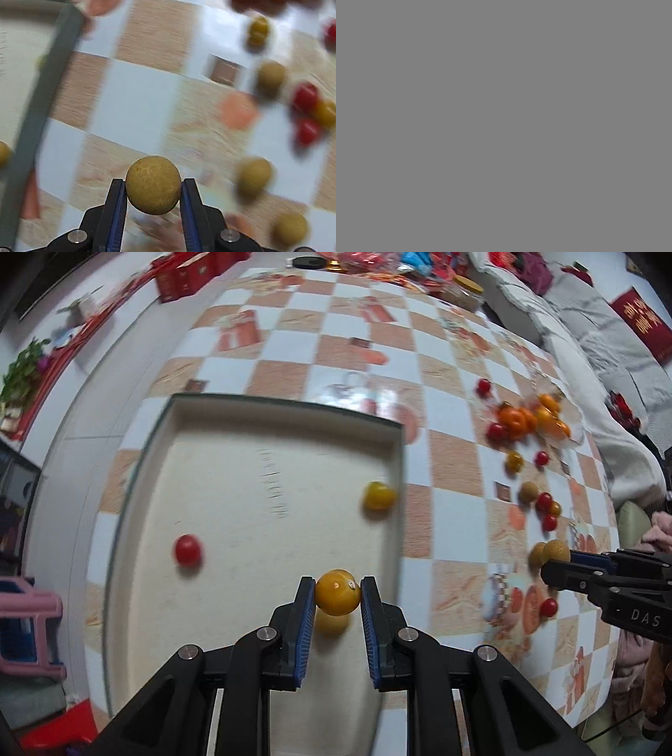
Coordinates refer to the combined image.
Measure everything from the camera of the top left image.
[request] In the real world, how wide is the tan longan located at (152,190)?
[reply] ~1.0in
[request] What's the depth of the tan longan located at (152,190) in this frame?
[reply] ~4.2in
